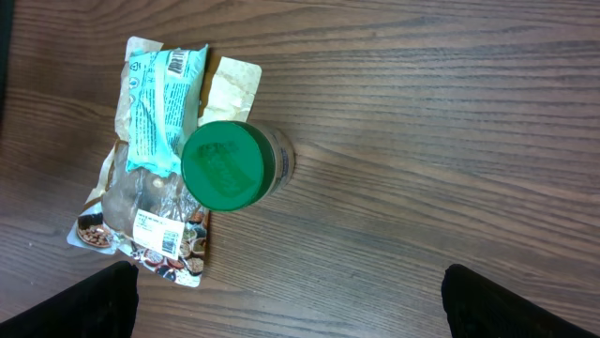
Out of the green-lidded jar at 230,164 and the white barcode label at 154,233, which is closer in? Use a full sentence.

Of the green-lidded jar at 230,164 and the white barcode label at 154,233, nearest the camera position is the green-lidded jar.

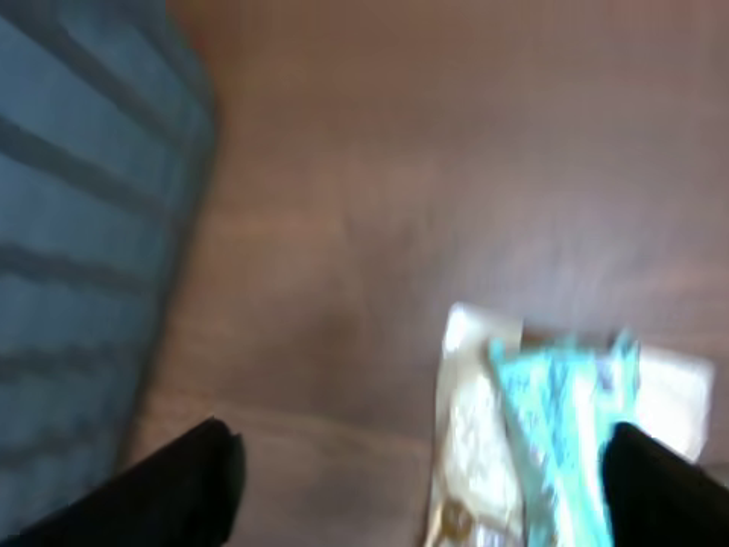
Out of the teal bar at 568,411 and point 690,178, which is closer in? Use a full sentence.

Of the teal bar at 568,411 and point 690,178, nearest the camera position is the teal bar at 568,411.

